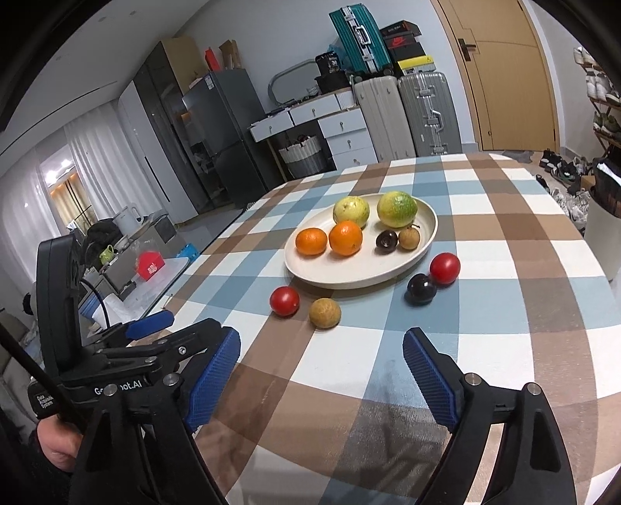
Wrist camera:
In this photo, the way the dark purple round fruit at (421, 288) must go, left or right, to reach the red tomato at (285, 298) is left.
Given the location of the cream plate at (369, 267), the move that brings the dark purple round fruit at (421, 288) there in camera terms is 3.3cm left, 1.9cm up and 7.0cm forward.
